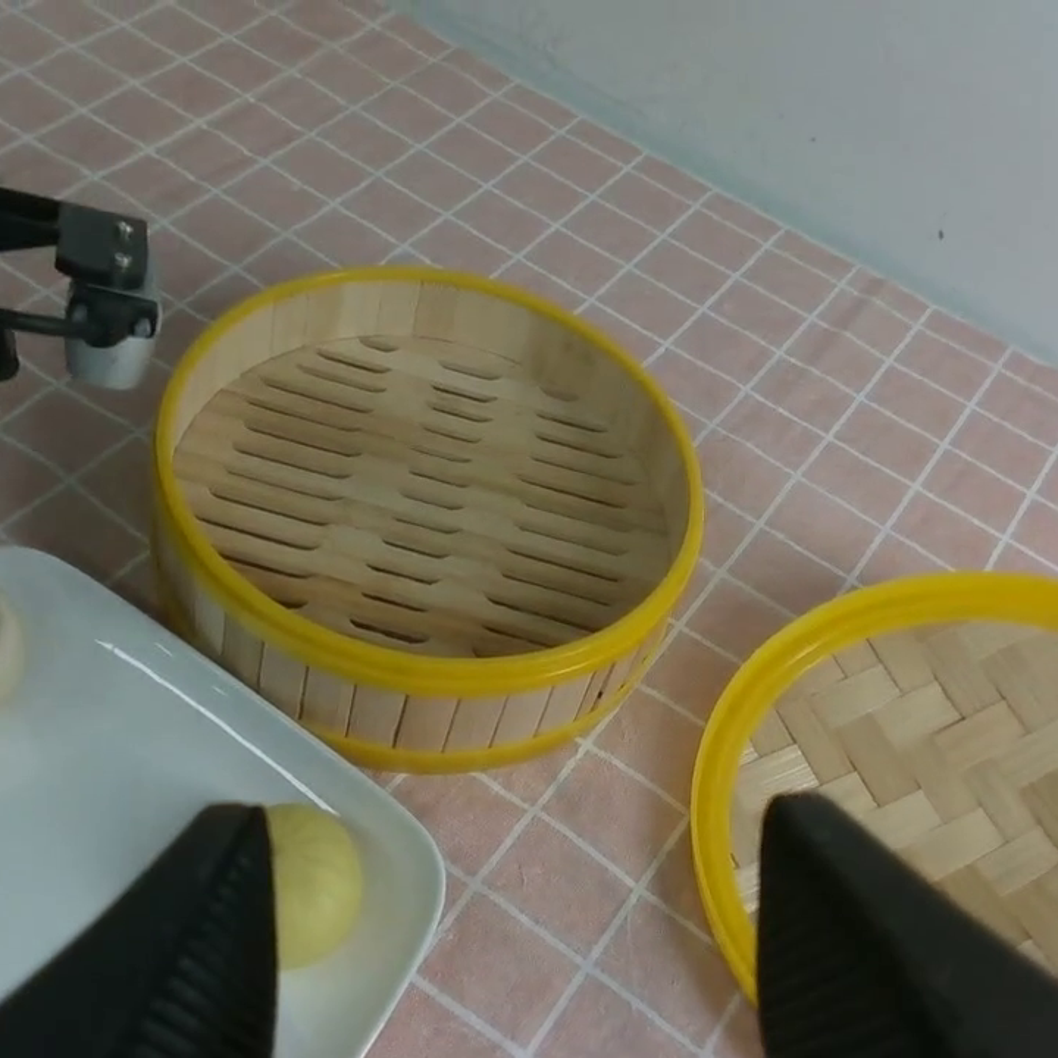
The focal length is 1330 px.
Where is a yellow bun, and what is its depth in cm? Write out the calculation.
Pixel: (318, 857)
Edge pixels: (311, 806), (323, 957)
Size in pixels = √((323 − 311)² + (957 − 806)²) = 151 px
Physical size ≈ 4.9 cm
Depth = focal length × physical size / size in pixels = 1330 × 4.9 / 151 = 43.2 cm
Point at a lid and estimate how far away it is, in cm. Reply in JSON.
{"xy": [1036, 736], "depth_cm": 52.4}
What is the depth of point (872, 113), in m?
0.709
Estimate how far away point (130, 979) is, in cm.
8.5
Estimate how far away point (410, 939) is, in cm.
45.1
